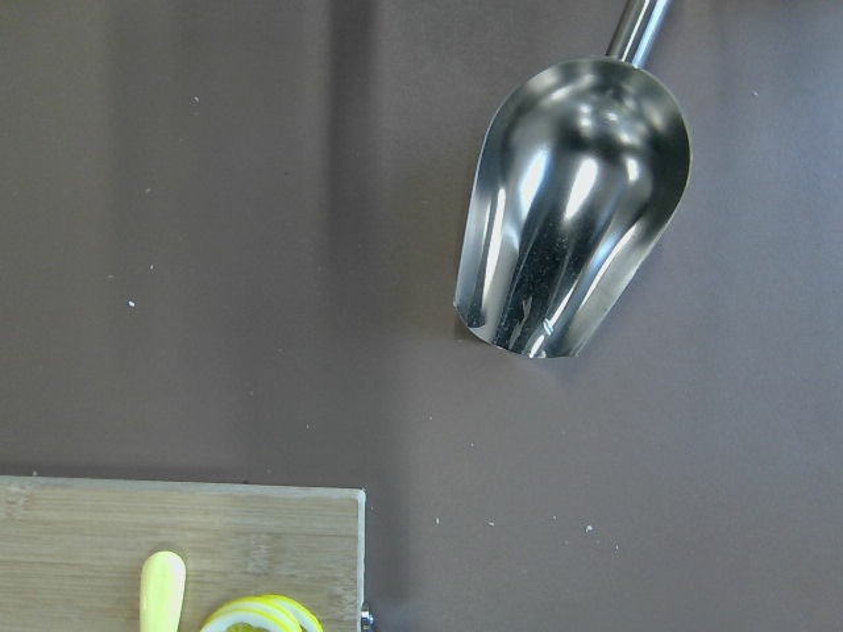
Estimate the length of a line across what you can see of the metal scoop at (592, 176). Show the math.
Actual span ≈ 9.5 cm
Opposite edges: (484, 145), (678, 201)
Span in pixels = sqrt((678 - 484)^2 + (201 - 145)^2) = 202 px
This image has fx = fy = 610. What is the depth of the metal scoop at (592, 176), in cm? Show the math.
Depth = focal length * actual span / span in pixels = 610 * 9.5 / 202 = 28.7 cm
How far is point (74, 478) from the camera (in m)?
0.333
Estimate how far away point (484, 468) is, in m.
0.330
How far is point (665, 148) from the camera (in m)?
0.288
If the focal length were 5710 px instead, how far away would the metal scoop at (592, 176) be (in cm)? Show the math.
Depth = focal length * actual span / span in pixels = 5710 * 9.5 / 202 = 268.5 cm
